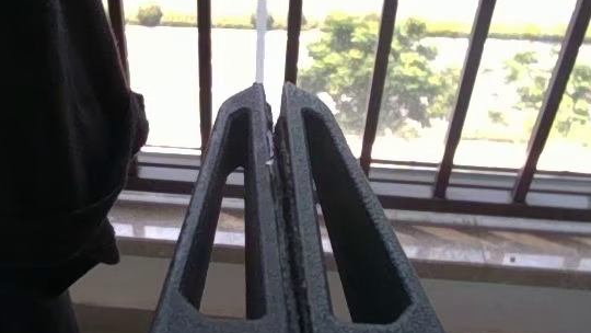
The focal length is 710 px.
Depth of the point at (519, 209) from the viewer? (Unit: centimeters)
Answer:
125 cm
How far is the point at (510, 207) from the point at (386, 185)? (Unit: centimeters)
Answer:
21 cm
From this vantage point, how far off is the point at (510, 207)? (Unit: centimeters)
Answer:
125 cm
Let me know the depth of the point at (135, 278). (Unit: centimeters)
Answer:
131 cm
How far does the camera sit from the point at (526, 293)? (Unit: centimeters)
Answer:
128 cm
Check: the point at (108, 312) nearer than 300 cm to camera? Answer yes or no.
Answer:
yes
